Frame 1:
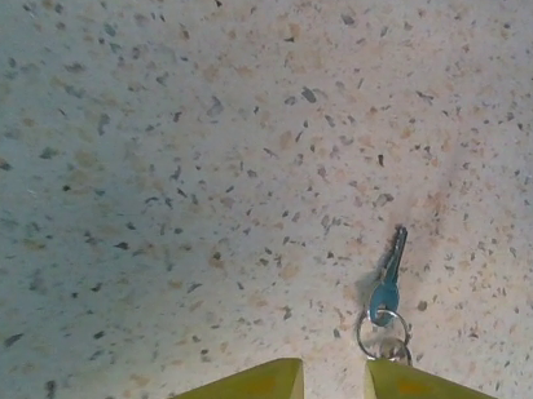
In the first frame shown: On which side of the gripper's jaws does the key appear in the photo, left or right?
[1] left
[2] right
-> 2
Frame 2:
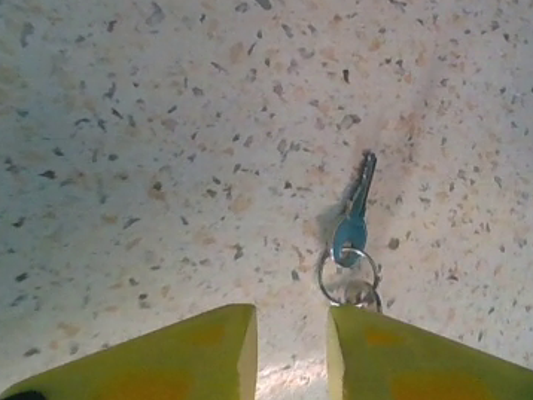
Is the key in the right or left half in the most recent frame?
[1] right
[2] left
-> 1
